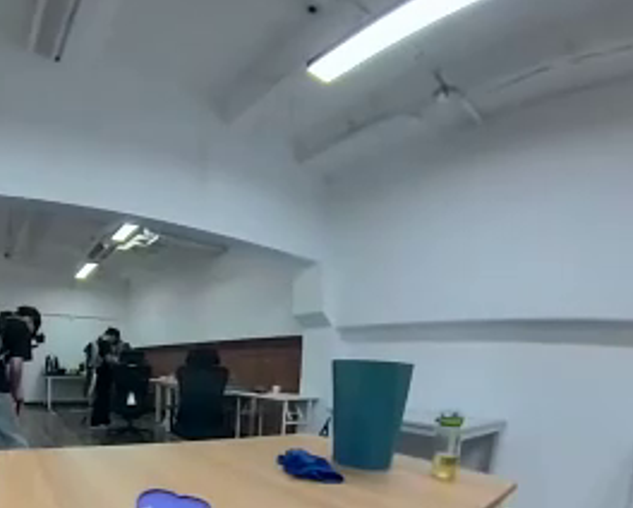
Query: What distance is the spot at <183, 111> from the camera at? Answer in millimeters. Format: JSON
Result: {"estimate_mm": 3109}
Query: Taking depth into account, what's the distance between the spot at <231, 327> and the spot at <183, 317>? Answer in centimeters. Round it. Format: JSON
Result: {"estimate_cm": 107}
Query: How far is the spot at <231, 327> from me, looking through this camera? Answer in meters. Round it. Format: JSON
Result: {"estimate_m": 4.90}
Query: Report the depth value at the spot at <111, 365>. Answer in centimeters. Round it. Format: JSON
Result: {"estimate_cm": 370}
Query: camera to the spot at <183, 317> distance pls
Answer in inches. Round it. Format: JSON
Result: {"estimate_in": 215}
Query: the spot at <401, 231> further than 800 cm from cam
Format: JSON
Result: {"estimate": false}
